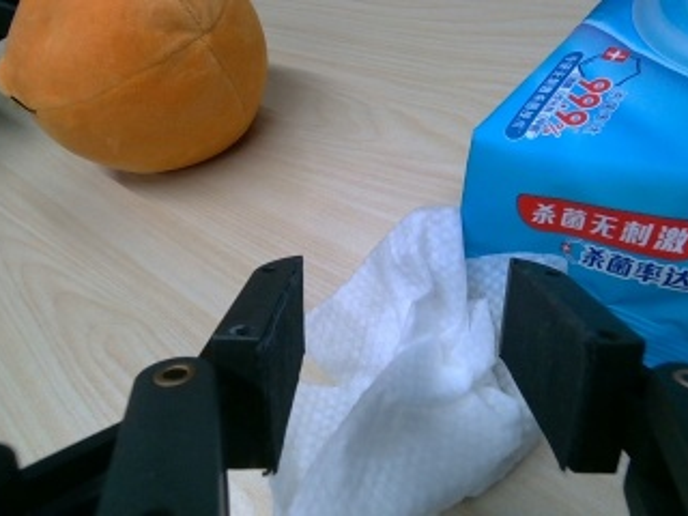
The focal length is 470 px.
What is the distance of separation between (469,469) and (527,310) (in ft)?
0.198

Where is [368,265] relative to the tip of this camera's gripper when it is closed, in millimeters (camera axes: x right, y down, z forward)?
(-4, -4, 52)

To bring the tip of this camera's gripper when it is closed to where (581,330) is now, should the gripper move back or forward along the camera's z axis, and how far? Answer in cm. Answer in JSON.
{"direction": "back", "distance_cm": 4.3}

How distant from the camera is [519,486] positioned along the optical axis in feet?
0.436

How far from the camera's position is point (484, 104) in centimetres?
24.5

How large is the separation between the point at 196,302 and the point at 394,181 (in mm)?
108

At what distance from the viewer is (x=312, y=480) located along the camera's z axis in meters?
0.117

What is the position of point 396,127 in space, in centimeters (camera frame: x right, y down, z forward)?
(2.8, -7.0, 25.2)

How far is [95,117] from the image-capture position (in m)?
0.223

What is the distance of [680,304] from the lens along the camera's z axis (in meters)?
0.116

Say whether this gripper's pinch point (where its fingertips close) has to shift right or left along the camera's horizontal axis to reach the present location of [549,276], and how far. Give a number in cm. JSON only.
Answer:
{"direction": "right", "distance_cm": 2.6}

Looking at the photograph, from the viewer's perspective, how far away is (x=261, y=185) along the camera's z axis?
0.823 feet

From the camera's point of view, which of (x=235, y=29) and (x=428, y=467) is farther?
(x=235, y=29)

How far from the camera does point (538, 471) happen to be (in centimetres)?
13.3

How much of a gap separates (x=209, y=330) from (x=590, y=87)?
0.540 feet

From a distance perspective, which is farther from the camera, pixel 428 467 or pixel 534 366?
pixel 428 467

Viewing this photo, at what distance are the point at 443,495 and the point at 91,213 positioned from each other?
0.816 feet

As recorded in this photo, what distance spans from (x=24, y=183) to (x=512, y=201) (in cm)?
32.5

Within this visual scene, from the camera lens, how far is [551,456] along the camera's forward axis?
0.135 meters

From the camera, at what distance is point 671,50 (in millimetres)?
126

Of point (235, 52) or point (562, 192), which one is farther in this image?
point (235, 52)

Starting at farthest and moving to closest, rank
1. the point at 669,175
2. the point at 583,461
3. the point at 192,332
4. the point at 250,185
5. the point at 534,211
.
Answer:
the point at 250,185 → the point at 192,332 → the point at 534,211 → the point at 669,175 → the point at 583,461

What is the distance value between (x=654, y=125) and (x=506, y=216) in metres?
0.044

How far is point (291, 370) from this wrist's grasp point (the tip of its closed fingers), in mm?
35

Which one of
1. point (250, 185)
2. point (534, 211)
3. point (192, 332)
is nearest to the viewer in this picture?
point (534, 211)

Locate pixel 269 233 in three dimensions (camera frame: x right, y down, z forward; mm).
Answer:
(-36, -12, 226)

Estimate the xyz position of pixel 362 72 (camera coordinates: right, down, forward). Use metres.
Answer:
(0.012, -0.118, 0.296)
